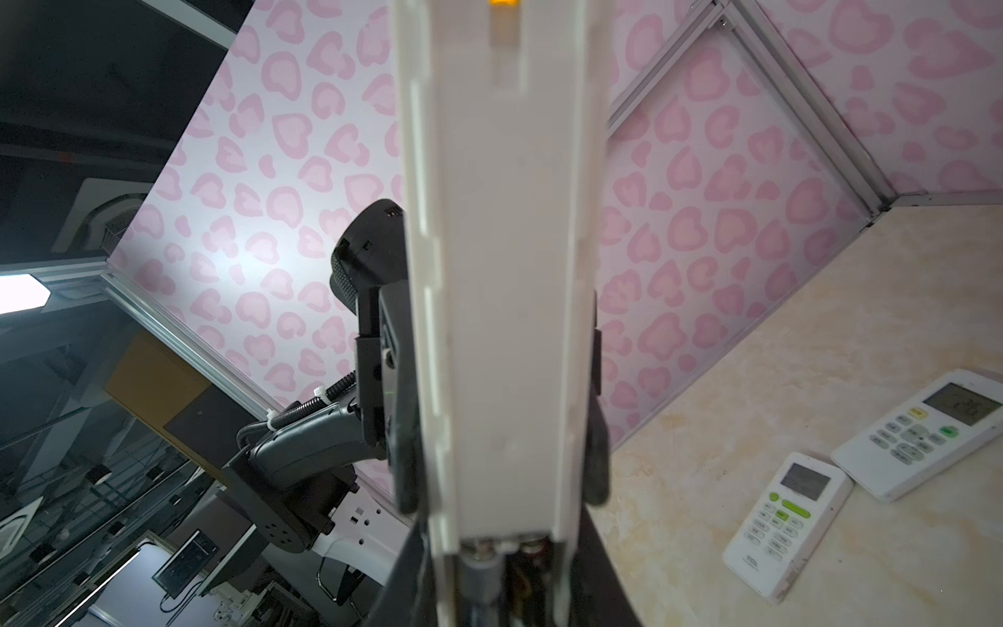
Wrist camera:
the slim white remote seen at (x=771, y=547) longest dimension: 13.7cm
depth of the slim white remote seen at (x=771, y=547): 34.3cm
